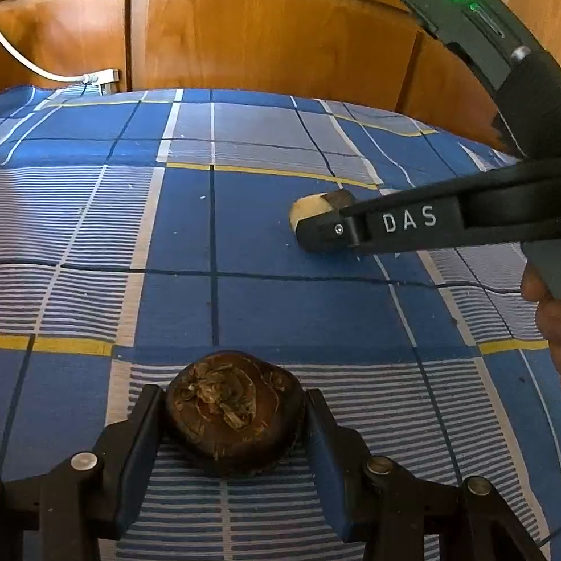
Q1. From the camera, how far is the dark fruit at (234, 409)? Report lengths in cm. Just the number.
A1. 10.2

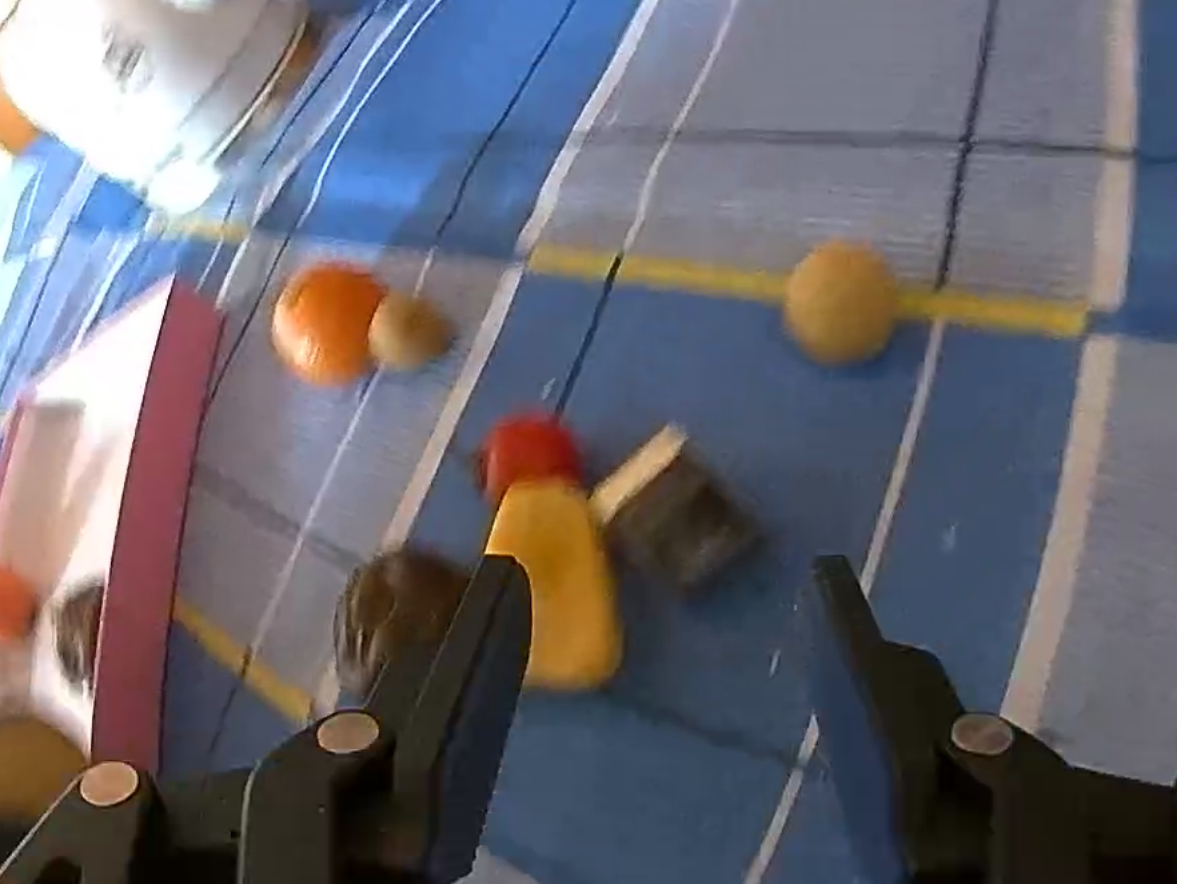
Q2. From the camera, how far is the tan ball at (838, 295)? Report lengths in cm. Just the number.
A2. 18.2

